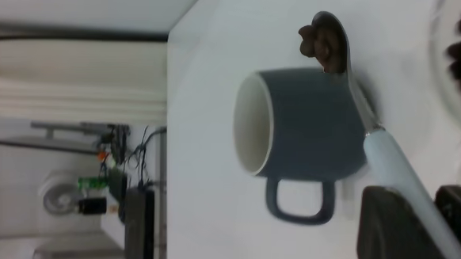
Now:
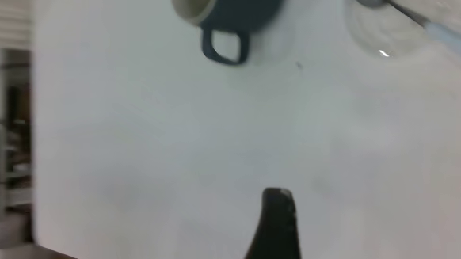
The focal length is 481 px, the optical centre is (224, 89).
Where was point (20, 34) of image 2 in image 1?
[159, 115]
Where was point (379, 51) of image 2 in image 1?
out of view
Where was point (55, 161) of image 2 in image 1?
[178, 250]
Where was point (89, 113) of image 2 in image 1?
[203, 211]
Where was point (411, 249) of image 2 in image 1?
out of view
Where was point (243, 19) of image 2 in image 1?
[315, 170]
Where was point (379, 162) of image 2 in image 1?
out of view
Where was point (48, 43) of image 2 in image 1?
[178, 125]
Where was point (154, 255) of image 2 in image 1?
out of view
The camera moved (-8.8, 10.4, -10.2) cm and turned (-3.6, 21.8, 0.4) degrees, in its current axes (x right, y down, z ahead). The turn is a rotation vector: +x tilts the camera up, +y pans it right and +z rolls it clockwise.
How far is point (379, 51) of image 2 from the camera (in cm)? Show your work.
Same point in image 1: out of view, so can't triangulate
Estimated depth ~ 40.3 cm
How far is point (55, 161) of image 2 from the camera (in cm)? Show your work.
Same point in image 1: (178, 250)
Lens distortion: small
Corrected for the turn = (178, 250) rotated by (3.6, -21.8, -0.4) degrees = (-20, 234)
Disparity in x = -20 - 55 = -75 px
Pixels from centre = -20 - 224 = -244 px
Depth = (focal length * move right - pixels from centre * move ahead) / disparity = (481 * (-8.8) - (-244) * (-10.2)) / (-75) = (-4232.8 - 2488.8) / (-75) = -6721.6 / (-75) = 89.6 cm
